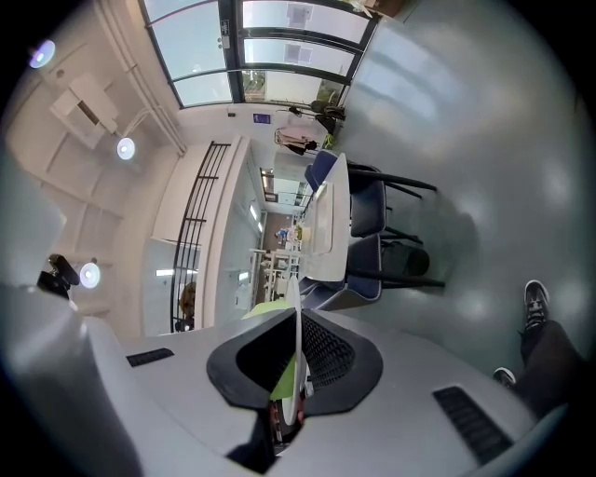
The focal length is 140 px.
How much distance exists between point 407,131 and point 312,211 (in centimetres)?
118.0

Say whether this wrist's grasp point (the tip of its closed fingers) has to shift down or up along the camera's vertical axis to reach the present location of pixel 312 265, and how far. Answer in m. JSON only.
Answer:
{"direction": "down", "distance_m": 0.122}

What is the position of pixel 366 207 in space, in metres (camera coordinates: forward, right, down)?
(0.871, 0.440, -0.227)

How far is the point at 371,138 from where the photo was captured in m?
1.50

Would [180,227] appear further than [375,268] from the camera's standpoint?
Yes

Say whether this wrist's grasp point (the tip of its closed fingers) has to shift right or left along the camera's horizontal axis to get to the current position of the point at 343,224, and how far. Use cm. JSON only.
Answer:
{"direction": "right", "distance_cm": 17.9}

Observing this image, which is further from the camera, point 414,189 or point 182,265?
point 182,265

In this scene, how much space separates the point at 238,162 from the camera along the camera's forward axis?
333.0 centimetres

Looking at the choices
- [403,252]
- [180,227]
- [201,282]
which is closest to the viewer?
[403,252]

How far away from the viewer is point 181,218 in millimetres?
3106

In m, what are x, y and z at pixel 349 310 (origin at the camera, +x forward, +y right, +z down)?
(1.637, 0.631, 0.879)

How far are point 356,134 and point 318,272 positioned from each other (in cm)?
237.3

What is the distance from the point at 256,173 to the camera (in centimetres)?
511.7

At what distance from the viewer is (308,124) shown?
2736mm

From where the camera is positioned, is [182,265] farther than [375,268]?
Yes

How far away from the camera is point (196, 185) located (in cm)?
324.9

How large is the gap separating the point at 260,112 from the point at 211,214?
2.78m

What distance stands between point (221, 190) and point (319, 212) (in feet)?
10.45

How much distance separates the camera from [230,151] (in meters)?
3.29

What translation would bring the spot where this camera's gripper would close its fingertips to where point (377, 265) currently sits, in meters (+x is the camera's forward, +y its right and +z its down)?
(0.603, 0.431, 0.081)

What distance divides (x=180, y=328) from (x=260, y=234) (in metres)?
4.28

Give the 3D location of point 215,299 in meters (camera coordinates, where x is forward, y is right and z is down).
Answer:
(2.750, -1.884, 1.294)

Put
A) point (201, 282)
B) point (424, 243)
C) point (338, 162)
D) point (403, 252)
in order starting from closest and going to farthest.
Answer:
point (338, 162)
point (424, 243)
point (403, 252)
point (201, 282)

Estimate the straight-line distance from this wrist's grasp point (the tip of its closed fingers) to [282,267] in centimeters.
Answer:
351.2

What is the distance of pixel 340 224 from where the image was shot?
576 mm

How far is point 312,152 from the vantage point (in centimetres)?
369.9

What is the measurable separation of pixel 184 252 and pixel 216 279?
1.21 metres
